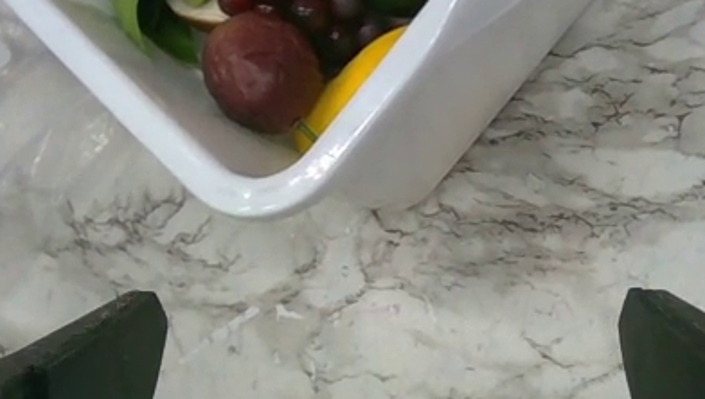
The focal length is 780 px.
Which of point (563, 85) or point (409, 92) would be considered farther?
point (563, 85)

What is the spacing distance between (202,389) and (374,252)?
132 millimetres

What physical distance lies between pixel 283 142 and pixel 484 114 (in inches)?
4.08

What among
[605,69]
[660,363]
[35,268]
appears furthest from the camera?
[35,268]

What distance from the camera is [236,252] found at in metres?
0.470

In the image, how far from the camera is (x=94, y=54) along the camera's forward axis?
0.346m

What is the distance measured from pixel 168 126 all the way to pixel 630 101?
22.4 cm

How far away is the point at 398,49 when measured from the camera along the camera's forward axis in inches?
11.07

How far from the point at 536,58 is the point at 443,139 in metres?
0.070

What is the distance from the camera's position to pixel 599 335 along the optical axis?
368 mm

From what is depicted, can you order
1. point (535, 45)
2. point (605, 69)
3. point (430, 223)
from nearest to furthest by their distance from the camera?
point (535, 45) → point (605, 69) → point (430, 223)

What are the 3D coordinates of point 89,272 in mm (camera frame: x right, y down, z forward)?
(-167, 47, 516)

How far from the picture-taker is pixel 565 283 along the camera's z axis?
380 mm

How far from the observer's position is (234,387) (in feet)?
1.482

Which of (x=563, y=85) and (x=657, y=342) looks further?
(x=563, y=85)

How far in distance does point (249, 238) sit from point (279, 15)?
13.3cm

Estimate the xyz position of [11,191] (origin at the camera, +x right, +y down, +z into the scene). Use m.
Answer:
(-0.234, -0.005, 0.563)

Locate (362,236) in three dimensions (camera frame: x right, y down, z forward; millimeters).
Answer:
(7, 21, 435)

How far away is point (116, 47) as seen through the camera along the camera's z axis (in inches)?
14.75

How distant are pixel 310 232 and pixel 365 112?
0.179 meters

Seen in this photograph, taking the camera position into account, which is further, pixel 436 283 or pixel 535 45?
pixel 436 283

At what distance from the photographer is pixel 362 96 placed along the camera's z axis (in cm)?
28.3

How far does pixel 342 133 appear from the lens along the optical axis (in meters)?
0.283
